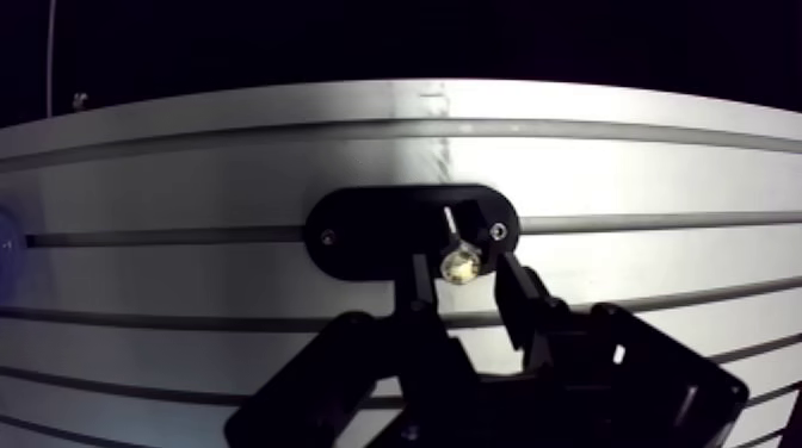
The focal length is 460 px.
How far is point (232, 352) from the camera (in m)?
0.241
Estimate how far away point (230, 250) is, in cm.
22.9
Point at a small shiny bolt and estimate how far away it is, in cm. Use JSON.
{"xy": [497, 229], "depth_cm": 21.8}
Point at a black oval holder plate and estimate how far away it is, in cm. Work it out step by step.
Location: (374, 224)
Edge pixels: (303, 236), (519, 229)
Size in the image = sqrt((519 - 303)^2 + (236 - 229)^2) = 216 px
Actual size ≈ 10.5 cm
Depth = focal length * actual size / size in the image = 460 * 10.5 / 216 = 22.4 cm
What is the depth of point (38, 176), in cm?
22.0
